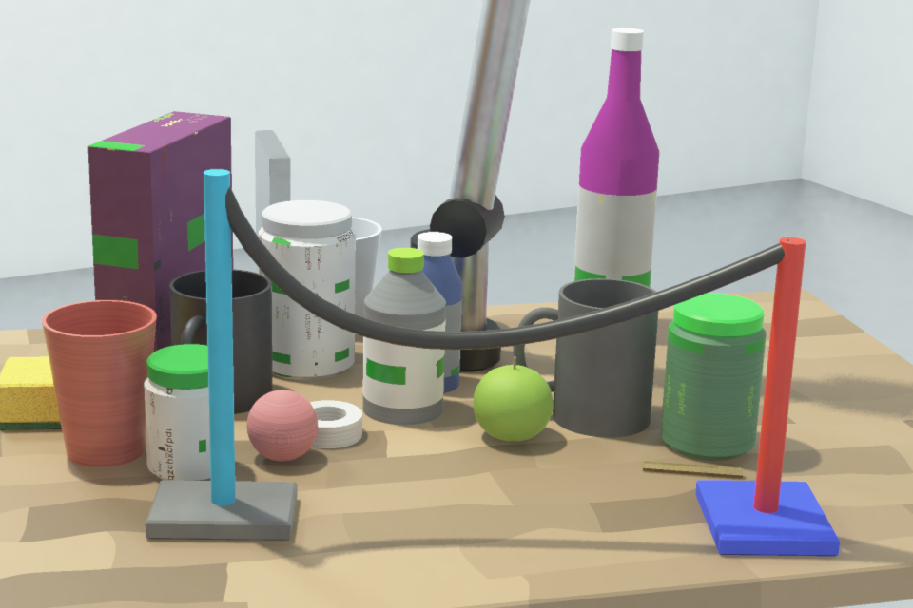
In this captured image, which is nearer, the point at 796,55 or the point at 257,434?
the point at 257,434

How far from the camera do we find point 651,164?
4.930ft

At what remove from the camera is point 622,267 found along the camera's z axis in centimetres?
152.2

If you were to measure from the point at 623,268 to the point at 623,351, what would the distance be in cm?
23.3

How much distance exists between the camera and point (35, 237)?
406.5cm

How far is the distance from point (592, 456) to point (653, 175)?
34.2cm

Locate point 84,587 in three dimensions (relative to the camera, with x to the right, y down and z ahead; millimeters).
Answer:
(-251, 191, 1060)

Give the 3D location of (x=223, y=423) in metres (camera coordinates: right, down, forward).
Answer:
(-0.167, 0.086, 1.129)

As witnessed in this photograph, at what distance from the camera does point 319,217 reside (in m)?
1.401

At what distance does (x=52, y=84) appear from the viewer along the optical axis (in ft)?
13.024

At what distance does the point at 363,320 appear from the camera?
1.113 m

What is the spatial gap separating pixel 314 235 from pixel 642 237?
333mm

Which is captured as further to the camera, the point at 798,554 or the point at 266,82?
the point at 266,82

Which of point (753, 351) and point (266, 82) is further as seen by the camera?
point (266, 82)

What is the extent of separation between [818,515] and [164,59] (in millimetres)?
3207

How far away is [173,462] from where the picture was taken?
1.204 m

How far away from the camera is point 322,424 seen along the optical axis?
4.225 ft
